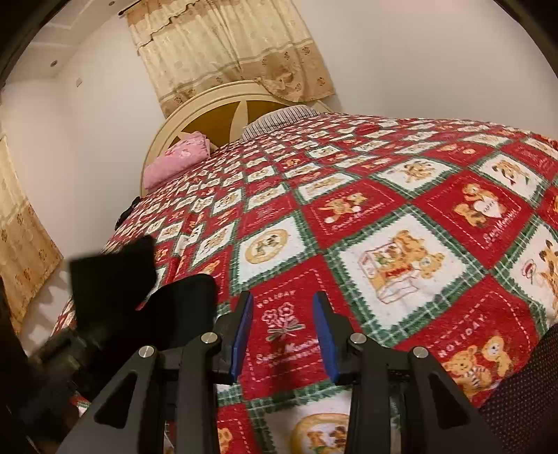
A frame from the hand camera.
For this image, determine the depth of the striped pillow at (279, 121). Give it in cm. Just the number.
136.6
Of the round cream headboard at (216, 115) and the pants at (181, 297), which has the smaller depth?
pants
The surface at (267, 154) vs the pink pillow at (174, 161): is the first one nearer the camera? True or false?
true
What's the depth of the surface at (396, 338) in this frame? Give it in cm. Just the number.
10.2
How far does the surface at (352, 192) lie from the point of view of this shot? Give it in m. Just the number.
0.232
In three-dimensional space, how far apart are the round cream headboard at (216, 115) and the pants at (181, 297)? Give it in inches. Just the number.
70.7
